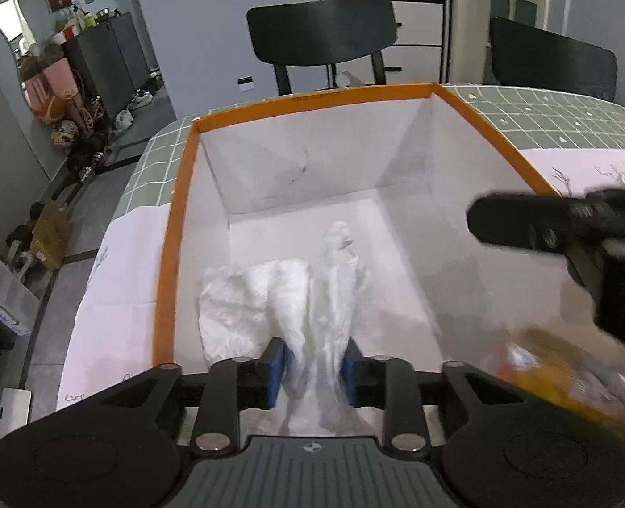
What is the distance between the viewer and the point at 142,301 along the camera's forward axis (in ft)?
0.898

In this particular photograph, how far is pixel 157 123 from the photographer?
2294mm

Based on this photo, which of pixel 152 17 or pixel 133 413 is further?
pixel 152 17

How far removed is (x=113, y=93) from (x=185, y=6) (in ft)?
4.811

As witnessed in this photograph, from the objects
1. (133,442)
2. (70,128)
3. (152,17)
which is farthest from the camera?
(70,128)

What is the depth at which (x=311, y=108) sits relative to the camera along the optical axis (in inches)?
10.54

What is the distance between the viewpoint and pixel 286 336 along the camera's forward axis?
12.7 cm

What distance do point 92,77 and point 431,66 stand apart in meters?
2.477

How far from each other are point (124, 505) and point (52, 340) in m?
1.563

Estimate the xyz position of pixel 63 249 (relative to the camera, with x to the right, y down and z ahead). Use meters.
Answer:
(-1.320, -0.035, 1.419)

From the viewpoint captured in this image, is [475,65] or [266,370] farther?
[475,65]

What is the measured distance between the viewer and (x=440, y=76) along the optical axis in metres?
1.784

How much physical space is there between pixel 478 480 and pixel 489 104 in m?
0.577

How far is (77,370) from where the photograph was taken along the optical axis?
232 millimetres

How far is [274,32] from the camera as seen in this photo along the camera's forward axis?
0.726m

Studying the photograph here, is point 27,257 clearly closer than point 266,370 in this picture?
No

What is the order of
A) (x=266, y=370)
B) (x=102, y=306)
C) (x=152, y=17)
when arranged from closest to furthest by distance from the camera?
(x=266, y=370), (x=102, y=306), (x=152, y=17)

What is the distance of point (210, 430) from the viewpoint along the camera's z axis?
0.062 meters

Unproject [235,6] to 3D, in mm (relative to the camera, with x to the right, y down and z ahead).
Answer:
(-383, -1255, 1315)

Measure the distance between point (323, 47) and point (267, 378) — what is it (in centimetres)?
87.7

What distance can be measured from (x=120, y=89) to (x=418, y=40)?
8.106 ft

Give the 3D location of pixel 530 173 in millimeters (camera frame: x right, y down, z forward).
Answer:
(134, -50, 170)

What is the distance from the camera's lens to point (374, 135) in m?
0.288
